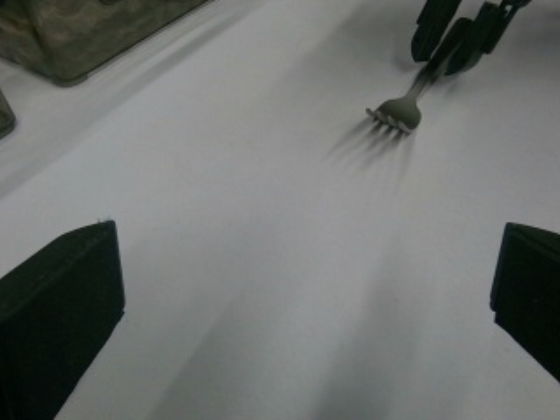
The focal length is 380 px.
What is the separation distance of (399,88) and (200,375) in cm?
19.4

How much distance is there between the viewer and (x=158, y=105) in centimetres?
20.2

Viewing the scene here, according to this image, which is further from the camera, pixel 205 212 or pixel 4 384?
pixel 205 212

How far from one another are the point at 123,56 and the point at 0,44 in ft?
0.205

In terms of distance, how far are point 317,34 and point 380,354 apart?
0.215 meters

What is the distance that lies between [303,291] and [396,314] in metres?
0.036

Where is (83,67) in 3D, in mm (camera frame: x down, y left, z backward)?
(-77, 106, -202)

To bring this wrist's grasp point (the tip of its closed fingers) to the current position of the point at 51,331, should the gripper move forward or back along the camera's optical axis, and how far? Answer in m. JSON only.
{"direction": "back", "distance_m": 0.053}

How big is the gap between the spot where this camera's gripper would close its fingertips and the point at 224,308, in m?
0.046

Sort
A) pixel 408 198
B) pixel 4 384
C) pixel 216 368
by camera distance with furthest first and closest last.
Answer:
pixel 408 198 > pixel 216 368 > pixel 4 384

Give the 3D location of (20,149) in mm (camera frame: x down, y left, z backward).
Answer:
(-28, 122, -174)

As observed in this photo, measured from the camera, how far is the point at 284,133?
0.648 feet

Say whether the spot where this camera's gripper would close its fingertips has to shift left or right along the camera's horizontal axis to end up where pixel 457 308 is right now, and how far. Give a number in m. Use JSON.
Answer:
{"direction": "right", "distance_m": 0.061}

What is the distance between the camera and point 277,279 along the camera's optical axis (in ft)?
0.483

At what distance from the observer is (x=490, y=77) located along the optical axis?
249 mm

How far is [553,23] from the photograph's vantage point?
306 millimetres

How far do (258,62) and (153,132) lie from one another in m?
0.086

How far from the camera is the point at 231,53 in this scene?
23.8cm

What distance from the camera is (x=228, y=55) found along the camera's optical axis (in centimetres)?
23.6

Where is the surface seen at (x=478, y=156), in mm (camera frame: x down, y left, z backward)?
(-28, -104, -201)

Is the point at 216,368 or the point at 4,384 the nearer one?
the point at 4,384

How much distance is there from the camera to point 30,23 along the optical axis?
177 millimetres

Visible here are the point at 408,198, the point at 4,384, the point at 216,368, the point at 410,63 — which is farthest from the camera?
the point at 410,63

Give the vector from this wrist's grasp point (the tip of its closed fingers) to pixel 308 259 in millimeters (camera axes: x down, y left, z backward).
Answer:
(13, -4, -40)

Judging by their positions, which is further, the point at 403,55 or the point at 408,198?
the point at 403,55

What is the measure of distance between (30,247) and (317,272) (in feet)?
0.369

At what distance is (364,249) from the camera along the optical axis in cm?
15.9
